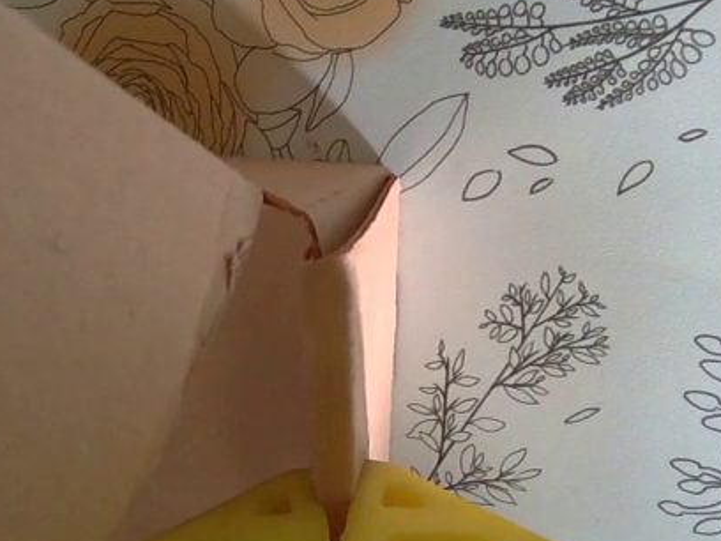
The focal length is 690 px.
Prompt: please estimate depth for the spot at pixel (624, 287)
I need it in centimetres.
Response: Roughly 10.4cm.

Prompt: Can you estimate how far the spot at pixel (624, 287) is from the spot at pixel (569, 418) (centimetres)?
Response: Approximately 2.4cm.

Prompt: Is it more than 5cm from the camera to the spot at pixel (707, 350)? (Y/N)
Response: Y.

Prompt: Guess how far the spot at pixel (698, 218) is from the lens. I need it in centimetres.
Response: That's 9.8cm.

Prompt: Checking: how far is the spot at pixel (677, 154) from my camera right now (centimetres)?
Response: The depth is 9.6cm.

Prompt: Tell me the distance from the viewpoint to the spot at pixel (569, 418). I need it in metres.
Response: About 0.113m.

